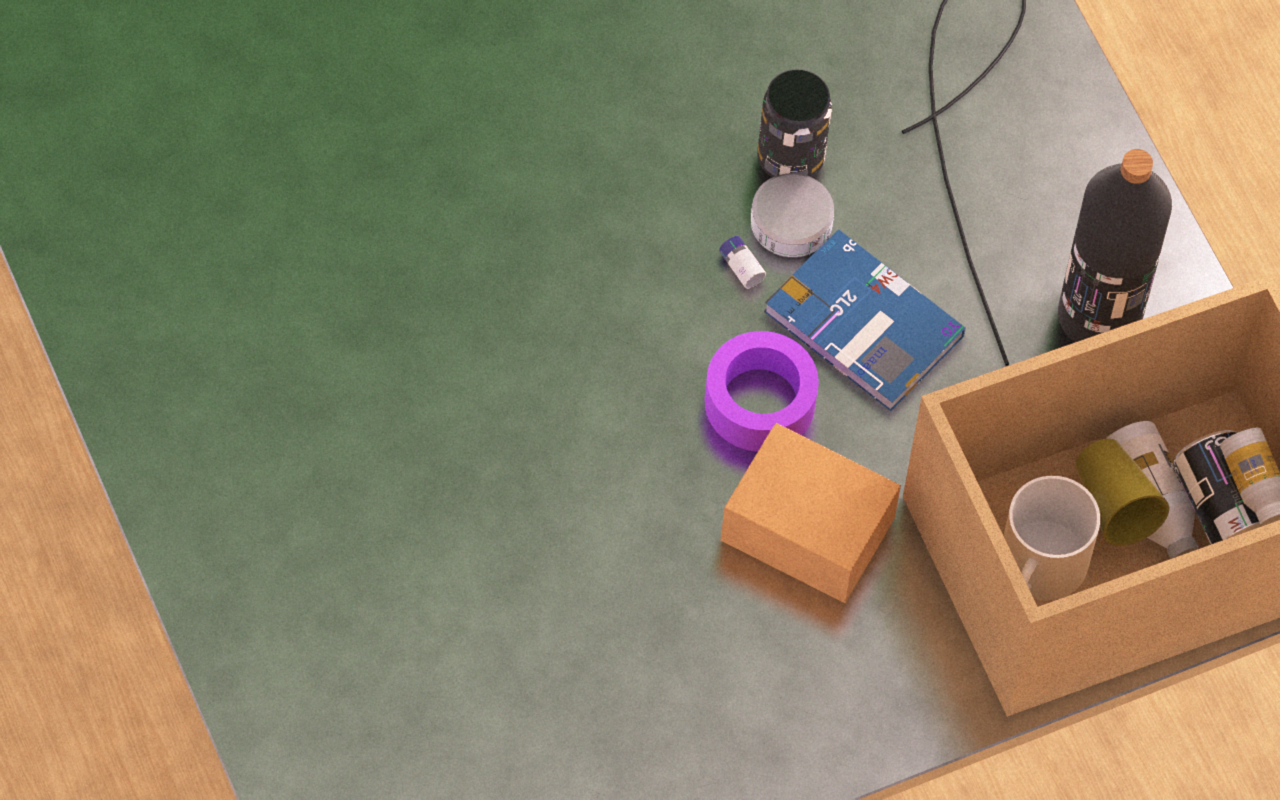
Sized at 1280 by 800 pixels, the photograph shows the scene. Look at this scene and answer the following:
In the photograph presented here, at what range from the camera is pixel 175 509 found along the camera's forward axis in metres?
5.032

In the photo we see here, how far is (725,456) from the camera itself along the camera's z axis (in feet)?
16.674

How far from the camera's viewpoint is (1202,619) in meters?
4.940

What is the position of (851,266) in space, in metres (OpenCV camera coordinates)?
(0.218, -0.137, 5.166)

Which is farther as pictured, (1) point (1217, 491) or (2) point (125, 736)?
(2) point (125, 736)

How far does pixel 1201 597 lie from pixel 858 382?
0.453 meters

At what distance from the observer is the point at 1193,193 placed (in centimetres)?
631.0

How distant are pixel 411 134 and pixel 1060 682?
0.909 metres

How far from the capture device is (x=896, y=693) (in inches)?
195.60

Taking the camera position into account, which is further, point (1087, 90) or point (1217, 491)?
point (1087, 90)

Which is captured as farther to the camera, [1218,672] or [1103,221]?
[1218,672]

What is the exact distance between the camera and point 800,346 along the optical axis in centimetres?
508.9

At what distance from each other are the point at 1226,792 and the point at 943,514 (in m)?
1.127

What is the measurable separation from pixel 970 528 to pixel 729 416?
316 mm

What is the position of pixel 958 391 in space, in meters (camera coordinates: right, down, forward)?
(0.310, -0.008, 4.877)

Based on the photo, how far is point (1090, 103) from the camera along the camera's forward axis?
17.355 ft

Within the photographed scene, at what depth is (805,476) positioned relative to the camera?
4.989m
